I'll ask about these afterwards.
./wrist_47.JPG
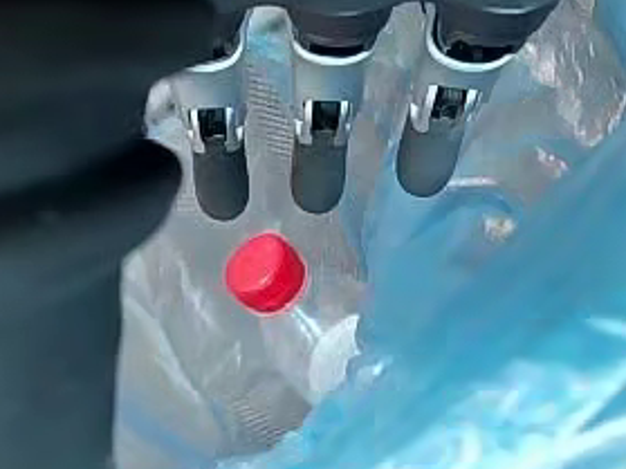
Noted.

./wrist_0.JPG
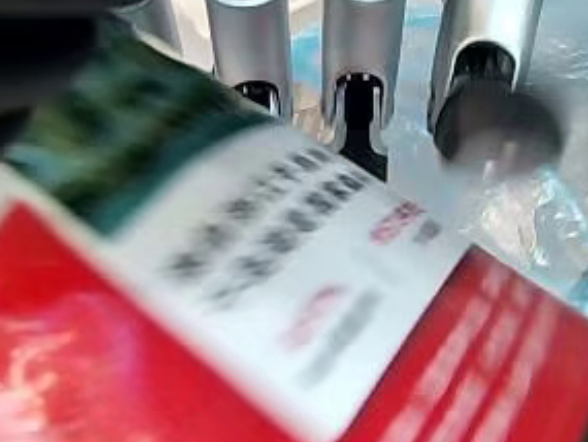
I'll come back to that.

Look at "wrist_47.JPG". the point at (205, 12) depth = 6.3 cm
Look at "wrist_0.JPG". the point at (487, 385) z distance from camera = 7.3 cm
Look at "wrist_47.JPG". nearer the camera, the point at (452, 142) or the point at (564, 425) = The point at (564, 425)
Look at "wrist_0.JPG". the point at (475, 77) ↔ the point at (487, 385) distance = 7.2 cm
